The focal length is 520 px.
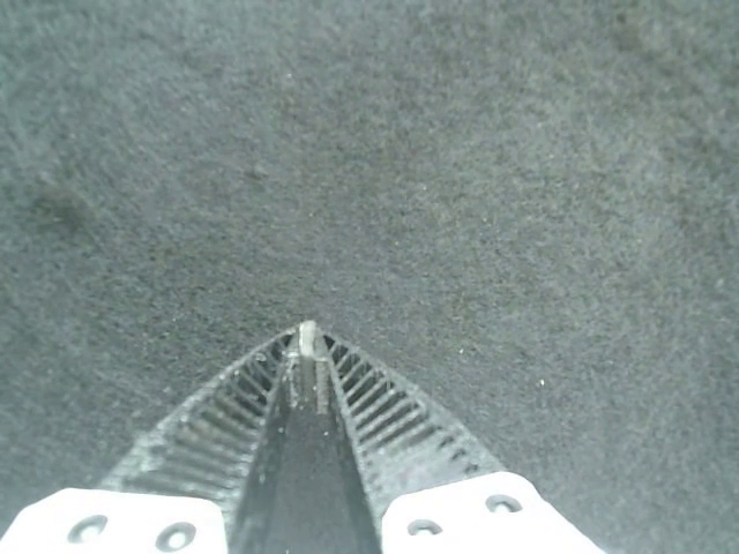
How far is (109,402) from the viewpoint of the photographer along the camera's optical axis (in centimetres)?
14.6

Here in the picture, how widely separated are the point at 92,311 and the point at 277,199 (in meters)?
0.061

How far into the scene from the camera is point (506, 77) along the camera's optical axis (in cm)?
15.6

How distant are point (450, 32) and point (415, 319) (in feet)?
0.284

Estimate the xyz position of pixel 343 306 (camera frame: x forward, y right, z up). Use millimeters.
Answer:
(147, -8, -9)

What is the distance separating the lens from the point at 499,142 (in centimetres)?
15.3

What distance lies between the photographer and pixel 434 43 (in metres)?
0.157

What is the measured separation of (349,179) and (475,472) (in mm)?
91

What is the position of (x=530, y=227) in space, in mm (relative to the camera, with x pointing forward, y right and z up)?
(150, 46, 13)

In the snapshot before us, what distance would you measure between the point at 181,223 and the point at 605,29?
13.8 cm

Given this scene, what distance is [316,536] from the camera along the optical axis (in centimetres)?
13.7

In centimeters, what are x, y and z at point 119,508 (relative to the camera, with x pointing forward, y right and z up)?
(7.6, -3.6, -3.4)

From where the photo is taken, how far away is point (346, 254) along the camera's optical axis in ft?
0.487

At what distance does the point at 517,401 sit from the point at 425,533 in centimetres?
7.6

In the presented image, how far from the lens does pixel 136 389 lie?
146 mm

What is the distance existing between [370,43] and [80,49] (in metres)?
0.088

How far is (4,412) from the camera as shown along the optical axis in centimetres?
14.4

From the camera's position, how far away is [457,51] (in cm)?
15.7
